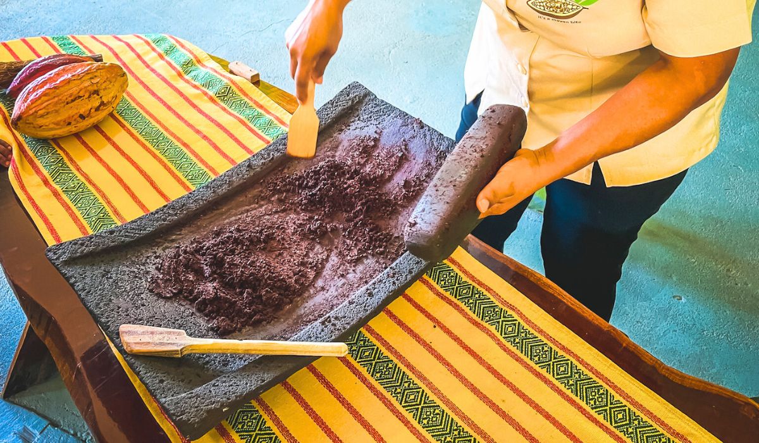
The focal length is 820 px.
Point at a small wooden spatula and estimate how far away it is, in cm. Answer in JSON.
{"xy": [209, 345], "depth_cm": 83.6}
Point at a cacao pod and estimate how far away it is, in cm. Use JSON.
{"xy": [68, 99], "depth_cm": 112.2}
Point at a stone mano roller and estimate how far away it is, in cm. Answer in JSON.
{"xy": [463, 184], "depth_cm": 88.1}
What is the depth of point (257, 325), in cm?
91.2
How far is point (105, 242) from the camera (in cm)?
94.7
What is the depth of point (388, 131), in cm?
112.2
